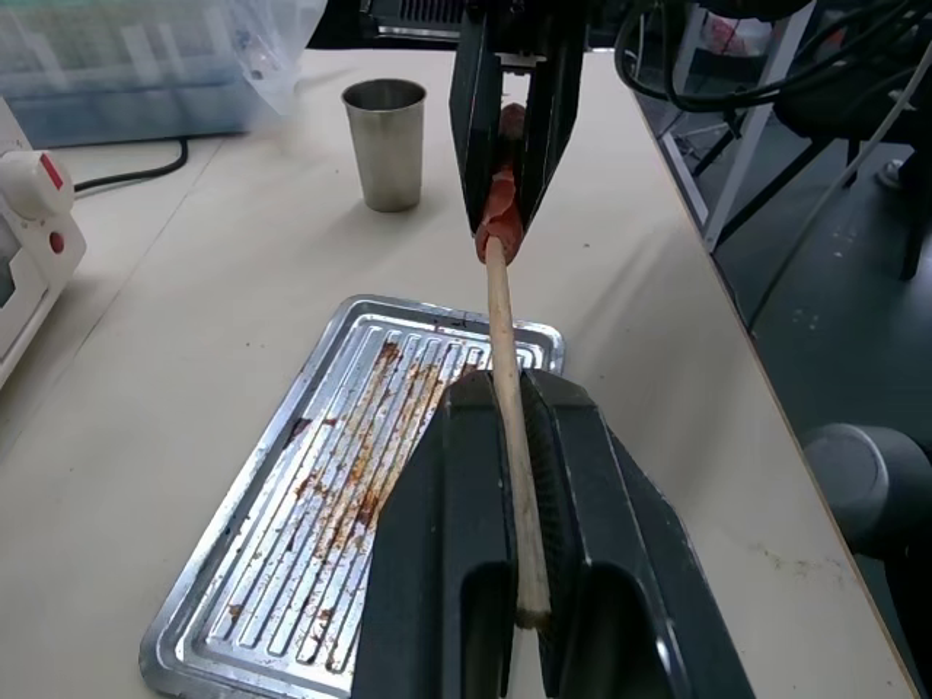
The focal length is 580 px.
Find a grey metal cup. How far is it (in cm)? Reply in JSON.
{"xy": [383, 108], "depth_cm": 43.7}
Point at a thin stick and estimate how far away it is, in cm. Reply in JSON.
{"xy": [532, 567], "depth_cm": 6.6}
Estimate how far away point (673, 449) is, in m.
0.29
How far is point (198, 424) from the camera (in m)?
0.30
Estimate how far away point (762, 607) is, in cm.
23.4
